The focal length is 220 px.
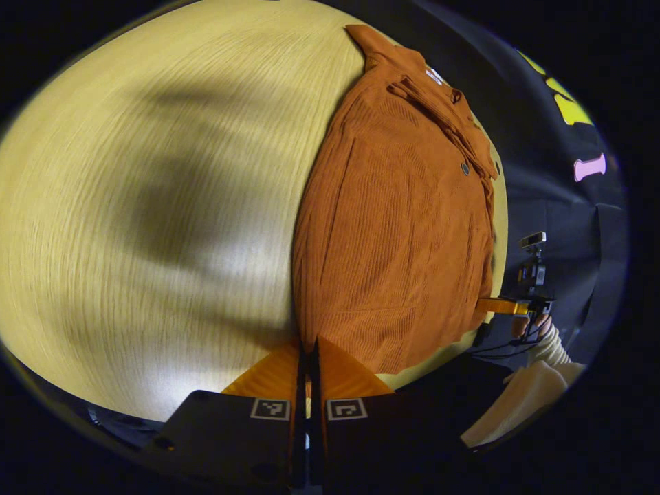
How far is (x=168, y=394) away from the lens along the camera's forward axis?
3.91 inches

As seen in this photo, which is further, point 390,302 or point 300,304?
point 390,302

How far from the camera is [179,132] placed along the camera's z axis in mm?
96

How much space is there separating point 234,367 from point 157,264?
3.99 inches

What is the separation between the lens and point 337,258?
0.162 meters

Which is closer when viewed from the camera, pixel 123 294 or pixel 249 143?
pixel 123 294

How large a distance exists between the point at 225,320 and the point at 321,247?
0.087 metres

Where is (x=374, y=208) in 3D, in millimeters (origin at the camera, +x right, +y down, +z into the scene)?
(38, -37, 180)

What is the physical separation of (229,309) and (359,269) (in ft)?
0.340

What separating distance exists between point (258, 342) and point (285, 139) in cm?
16.8

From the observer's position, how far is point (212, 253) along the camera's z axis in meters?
0.120

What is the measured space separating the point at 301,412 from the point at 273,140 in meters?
0.173

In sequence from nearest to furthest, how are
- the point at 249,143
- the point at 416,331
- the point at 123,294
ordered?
the point at 123,294 < the point at 249,143 < the point at 416,331

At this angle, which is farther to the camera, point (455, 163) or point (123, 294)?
point (455, 163)

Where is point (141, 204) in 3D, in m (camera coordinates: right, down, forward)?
(-0.109, -0.030, 0.091)

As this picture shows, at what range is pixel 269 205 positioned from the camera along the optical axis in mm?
137

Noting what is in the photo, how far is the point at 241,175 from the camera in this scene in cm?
12.5

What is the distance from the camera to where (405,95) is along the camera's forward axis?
19.8cm

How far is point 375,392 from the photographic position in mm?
72

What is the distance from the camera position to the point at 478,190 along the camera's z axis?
330mm

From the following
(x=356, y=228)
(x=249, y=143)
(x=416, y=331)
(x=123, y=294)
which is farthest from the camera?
(x=416, y=331)

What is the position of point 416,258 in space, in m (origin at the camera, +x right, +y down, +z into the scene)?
(0.092, 0.012, 0.219)

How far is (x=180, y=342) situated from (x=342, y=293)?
12.6cm
